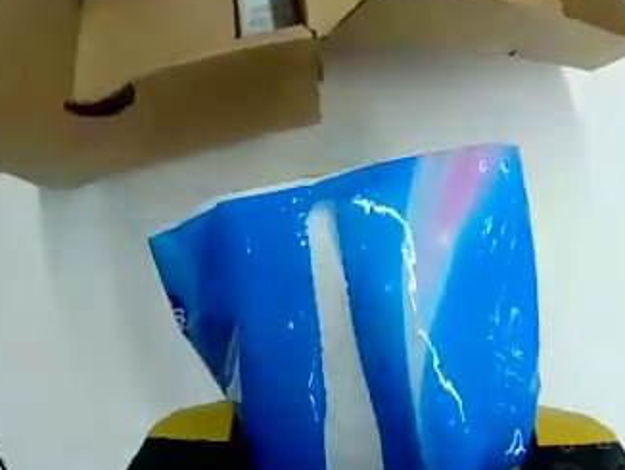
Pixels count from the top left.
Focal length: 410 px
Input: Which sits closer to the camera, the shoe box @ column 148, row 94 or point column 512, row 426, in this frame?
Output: point column 512, row 426
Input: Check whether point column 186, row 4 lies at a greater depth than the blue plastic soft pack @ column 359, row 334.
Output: yes
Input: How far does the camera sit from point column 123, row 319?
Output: Maybe 20.5 cm.
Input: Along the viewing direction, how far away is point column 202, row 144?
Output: That's 19.4 cm.
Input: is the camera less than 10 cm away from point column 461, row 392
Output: yes
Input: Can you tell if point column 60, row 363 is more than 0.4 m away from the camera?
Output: no
